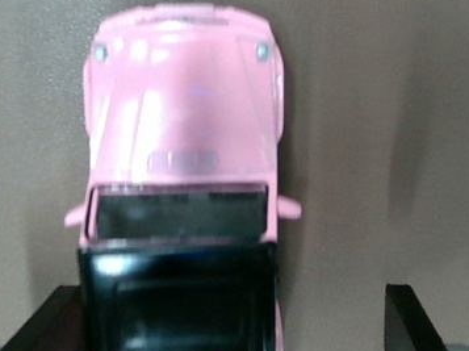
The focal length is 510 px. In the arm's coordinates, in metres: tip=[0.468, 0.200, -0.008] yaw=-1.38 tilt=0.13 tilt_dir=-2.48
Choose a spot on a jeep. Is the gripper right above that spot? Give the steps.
Jeep: pixel (183, 136)
Where the gripper would land: (236, 294)
Error right in the picture ~ -0.011 m
Error up in the picture ~ 0.059 m
Picture right, in the arm's axes = (cos(yaw), sin(yaw)) = (cos(-1.38), sin(-1.38)) = (0.190, -0.982)
Picture up, in the arm's axes = (-sin(yaw), cos(yaw)) = (0.982, 0.190)
Move = error right * picture right + error up * picture up = -0.011 * (0.190, -0.982) + 0.059 * (0.982, 0.190) = (0.056, 0.022) m
New position = tip + move = (0.468, 0.200) + (0.056, 0.022) = (0.524, 0.222) m
Length of the move = sqrt(0.056**2 + 0.022**2) = 0.060 m
Lined up (within 0.02 m)? 0.060 >= 0.02, so no
